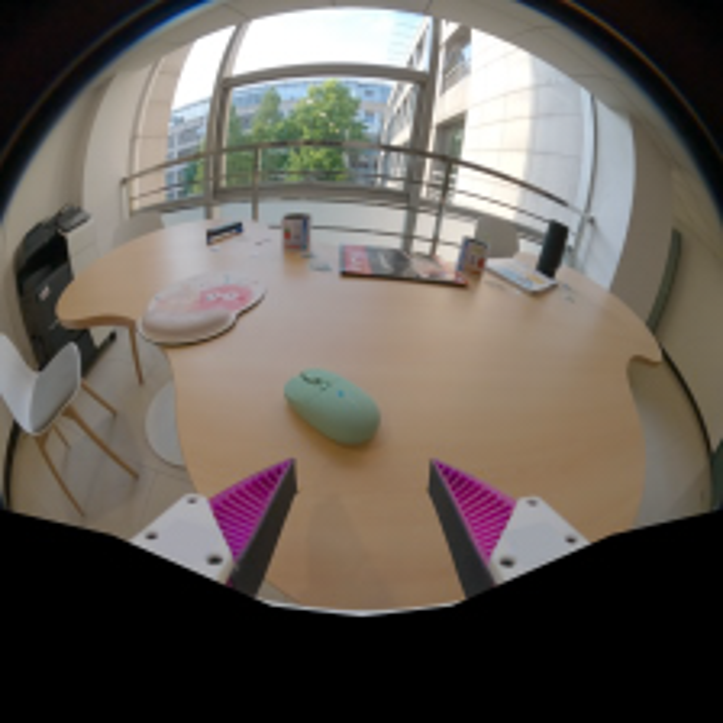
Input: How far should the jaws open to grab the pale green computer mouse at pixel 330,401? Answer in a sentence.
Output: Edge to edge, the pale green computer mouse at pixel 330,401 spans 5.3 centimetres.
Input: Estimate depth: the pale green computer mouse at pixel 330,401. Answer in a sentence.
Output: The photo places the pale green computer mouse at pixel 330,401 at a depth of 24.7 centimetres.
